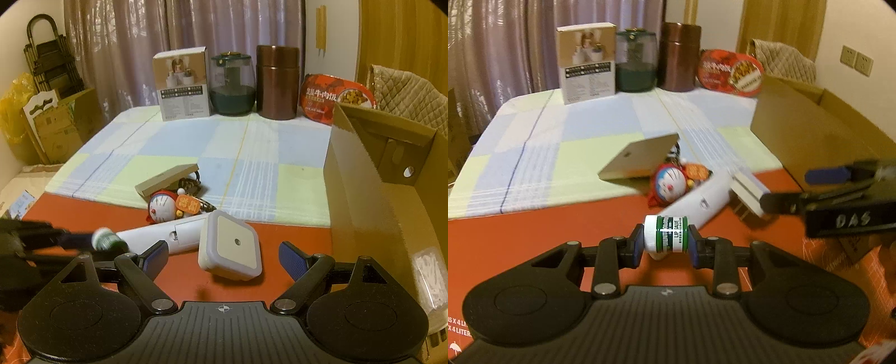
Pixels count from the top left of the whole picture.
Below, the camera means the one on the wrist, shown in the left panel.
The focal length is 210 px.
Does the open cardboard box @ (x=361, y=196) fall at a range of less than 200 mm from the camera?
yes
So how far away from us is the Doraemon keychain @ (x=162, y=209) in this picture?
In camera coordinates, the Doraemon keychain @ (x=162, y=209) has a depth of 250 mm.
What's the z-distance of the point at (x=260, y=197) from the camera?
The distance from the camera to the point at (x=260, y=197) is 301 mm.
